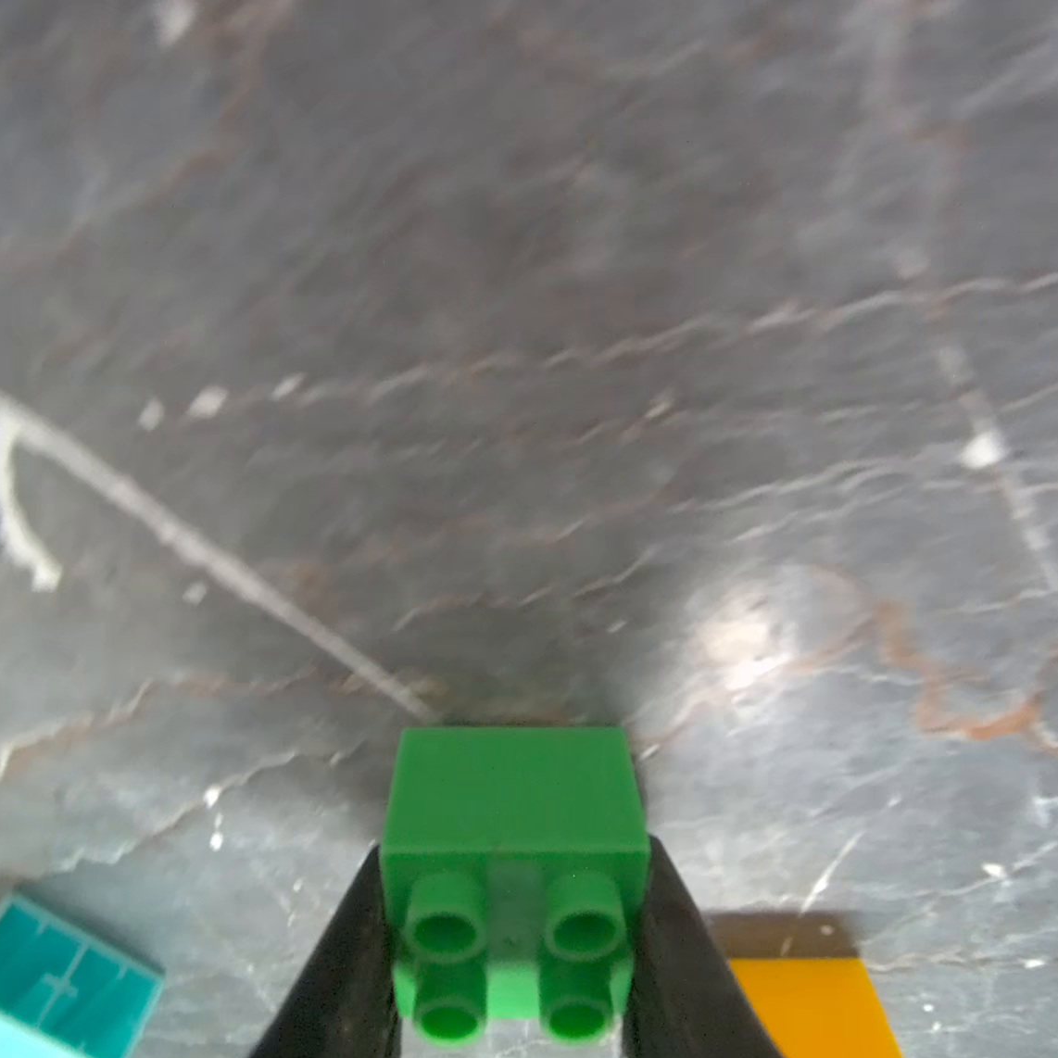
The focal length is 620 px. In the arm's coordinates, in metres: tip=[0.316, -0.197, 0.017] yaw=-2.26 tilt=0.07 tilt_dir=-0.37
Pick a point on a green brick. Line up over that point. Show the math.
Green brick: at (514, 827)
Where the gripper would land: (515, 883)
Gap right in the image: about 0.000 m
Gap up in the image: about 0.025 m
Image right, in the arm's axes = (cos(yaw), sin(yaw)) = (cos(-2.26), sin(-2.26)) = (-0.636, -0.772)
Image up, in the arm's axes = (-sin(yaw), cos(yaw)) = (0.772, -0.636)
Move = gap right * image right + gap up * image up = 0.000 * (-0.636, -0.772) + 0.025 * (0.772, -0.636) = (0.019, -0.016) m
Goal = tip + move = (0.316, -0.197) + (0.019, -0.016) = (0.335, -0.213) m
Length of the move = sqrt(0.019^2 + (-0.016)^2) = 0.025 m
Lined up before moving (within 0.02 m)? 0.025 >= 0.02, so no
